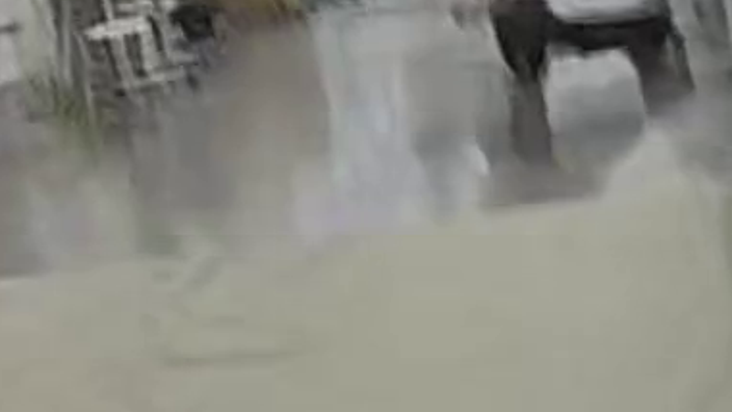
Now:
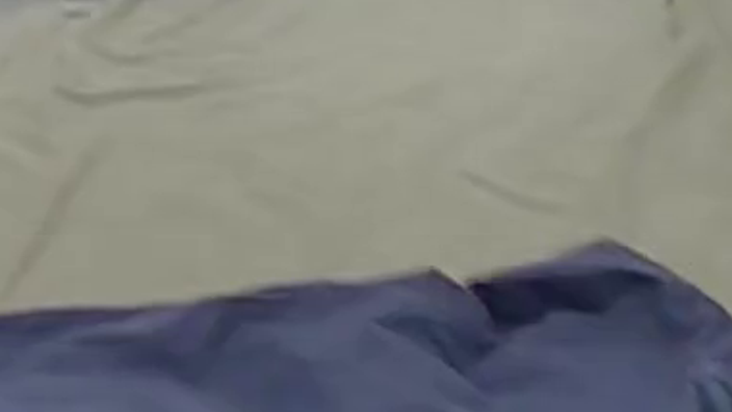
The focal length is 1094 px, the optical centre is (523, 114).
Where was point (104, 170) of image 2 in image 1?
out of view
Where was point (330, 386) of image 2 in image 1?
out of view
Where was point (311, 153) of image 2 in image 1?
out of view
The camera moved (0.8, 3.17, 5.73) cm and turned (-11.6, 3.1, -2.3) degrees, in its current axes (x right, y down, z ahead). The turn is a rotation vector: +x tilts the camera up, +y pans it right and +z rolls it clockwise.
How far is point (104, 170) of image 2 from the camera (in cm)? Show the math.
Same point in image 1: out of view, so can't triangulate
Depth ≈ 75.8 cm
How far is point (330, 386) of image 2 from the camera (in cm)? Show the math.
Same point in image 1: out of view, so can't triangulate
Depth ≈ 47.7 cm
